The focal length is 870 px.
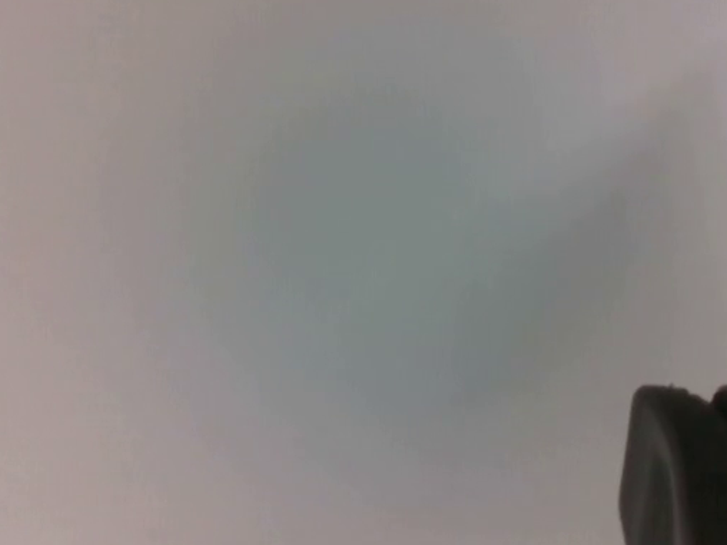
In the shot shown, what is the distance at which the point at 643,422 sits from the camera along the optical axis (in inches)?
4.20

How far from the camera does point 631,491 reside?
0.366 ft

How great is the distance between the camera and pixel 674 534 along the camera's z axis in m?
0.080

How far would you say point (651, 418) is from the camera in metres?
0.103
